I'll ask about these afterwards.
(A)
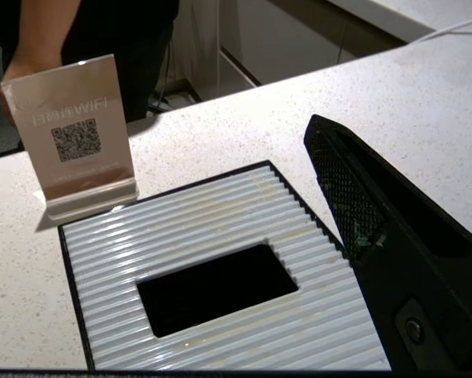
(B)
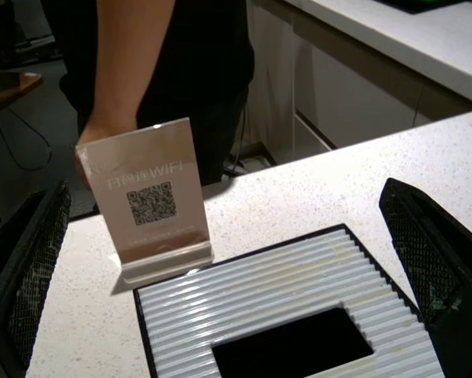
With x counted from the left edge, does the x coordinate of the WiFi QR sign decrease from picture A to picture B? No
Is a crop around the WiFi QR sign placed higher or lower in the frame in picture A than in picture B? Higher
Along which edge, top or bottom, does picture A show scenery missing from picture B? Bottom
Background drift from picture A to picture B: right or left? Right
